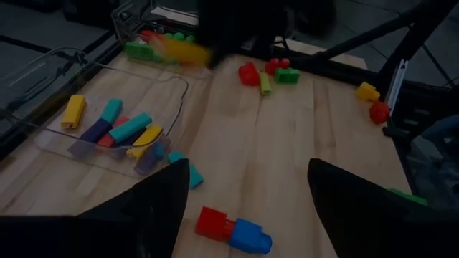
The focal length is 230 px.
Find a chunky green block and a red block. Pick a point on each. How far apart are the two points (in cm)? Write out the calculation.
Chunky green block: pixel (287, 75), depth ~ 61.9 cm
Red block: pixel (214, 226), depth ~ 32.4 cm
Offset in the image plane ~ 33.2 cm
Depth offset = 61.9 - 32.4 = 29.5 cm
Straight-line distance = sqrt(offset in the image plane**2 + depth offset**2) = sqrt(33.2**2 + 29.5**2) = 44.4 cm
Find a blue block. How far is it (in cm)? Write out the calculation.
Pixel: (249, 239)
Edges: (233, 231), (271, 245)
Size in pixels = sqrt((271 - 233)**2 + (245 - 231)**2) = 40 px
True size ~ 5.8 cm
Distance from the camera = focal length * true size / size in pixels = 230 * 5.8 / 40 = 33.4 cm
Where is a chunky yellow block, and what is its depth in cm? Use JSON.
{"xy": [72, 115], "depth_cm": 42.4}
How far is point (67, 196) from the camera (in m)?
0.35
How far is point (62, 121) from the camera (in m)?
0.41
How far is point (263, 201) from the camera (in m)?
0.40
